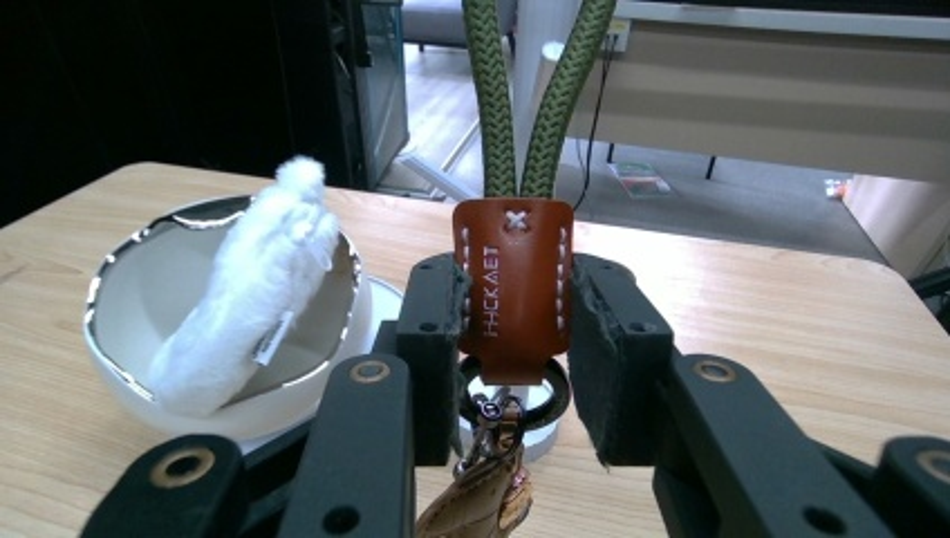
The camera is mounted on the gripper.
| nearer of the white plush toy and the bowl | the white plush toy |
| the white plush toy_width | 4 cm |
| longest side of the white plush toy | 12 cm |
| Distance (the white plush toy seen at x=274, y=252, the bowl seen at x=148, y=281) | 12 cm |
